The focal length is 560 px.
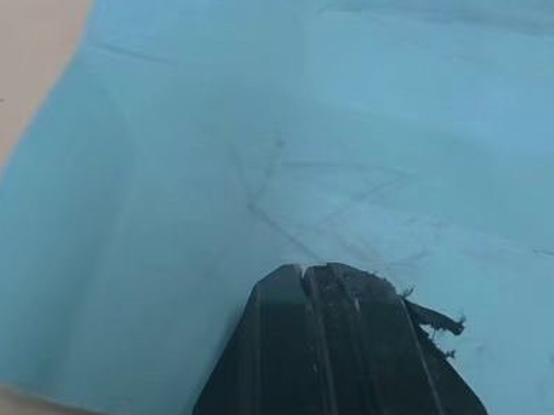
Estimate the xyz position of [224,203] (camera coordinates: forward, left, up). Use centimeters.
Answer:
(10.7, 1.0, 0.1)

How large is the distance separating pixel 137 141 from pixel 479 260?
0.069 meters

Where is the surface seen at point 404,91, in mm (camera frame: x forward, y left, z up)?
(120, -27, 24)

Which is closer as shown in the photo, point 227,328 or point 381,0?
point 227,328

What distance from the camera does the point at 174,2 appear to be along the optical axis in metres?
0.127

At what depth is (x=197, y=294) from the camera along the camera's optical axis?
0.316 ft

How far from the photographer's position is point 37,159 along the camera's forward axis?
10.8cm

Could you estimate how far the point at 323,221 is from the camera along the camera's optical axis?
0.106 m

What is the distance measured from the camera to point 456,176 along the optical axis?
110mm

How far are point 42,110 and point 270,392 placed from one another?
8.1cm

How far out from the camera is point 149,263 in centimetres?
10.0

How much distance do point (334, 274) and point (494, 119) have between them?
2.31 inches

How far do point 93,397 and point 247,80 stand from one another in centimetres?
6.9

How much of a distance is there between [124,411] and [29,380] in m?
0.017

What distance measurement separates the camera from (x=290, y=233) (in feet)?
0.343

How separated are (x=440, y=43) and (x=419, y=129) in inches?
1.00

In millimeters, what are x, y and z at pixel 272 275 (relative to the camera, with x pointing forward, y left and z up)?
(80, 1, -10)

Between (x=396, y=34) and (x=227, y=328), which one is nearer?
(x=227, y=328)

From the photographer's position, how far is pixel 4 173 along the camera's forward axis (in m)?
0.105

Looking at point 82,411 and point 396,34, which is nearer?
point 82,411

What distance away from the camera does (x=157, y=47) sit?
0.399 feet
